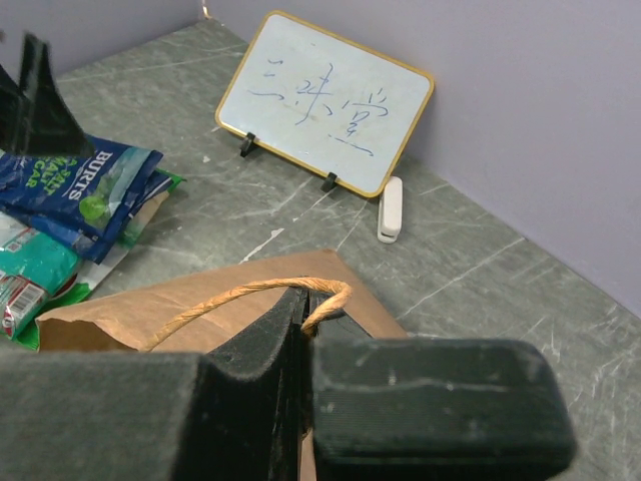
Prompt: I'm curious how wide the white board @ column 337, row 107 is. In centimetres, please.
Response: around 20.9 centimetres

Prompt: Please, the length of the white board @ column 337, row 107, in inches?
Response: around 11.7 inches

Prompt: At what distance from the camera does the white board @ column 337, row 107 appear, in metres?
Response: around 0.615 metres

